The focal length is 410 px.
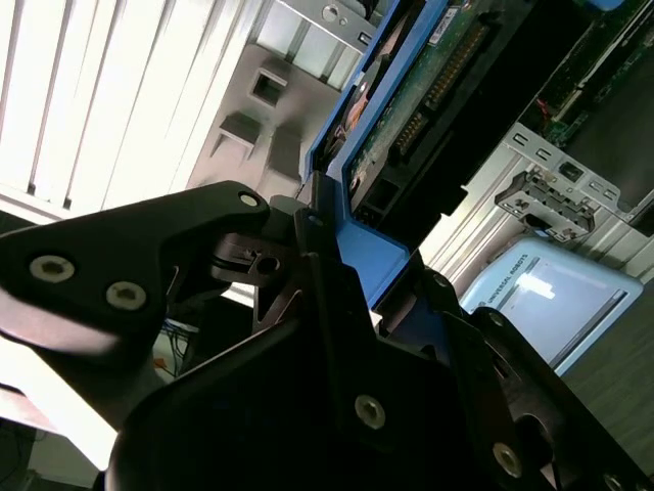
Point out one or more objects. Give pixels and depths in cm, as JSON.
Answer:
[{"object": "circuit board", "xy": [428, 93], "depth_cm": 11.4}]

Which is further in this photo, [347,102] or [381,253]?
[347,102]

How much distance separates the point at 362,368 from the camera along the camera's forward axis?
73mm

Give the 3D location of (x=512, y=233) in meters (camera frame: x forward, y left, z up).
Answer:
(0.516, -0.239, 0.012)

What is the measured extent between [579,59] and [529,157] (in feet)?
0.472

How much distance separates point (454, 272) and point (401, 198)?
1.477 ft

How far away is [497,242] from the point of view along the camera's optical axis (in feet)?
1.712

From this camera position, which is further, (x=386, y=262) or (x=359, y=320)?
(x=386, y=262)

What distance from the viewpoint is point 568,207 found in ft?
1.168

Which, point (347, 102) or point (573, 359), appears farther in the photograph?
point (573, 359)

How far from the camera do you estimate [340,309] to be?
3.33 inches

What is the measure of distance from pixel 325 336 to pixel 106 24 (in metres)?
0.432

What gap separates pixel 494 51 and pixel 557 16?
0.016 meters

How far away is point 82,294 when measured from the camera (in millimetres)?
65

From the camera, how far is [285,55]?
1.314 ft

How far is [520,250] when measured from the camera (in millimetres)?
487

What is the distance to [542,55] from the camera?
0.333 ft

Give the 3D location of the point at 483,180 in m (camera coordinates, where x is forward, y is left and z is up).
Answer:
(0.478, -0.187, 0.074)
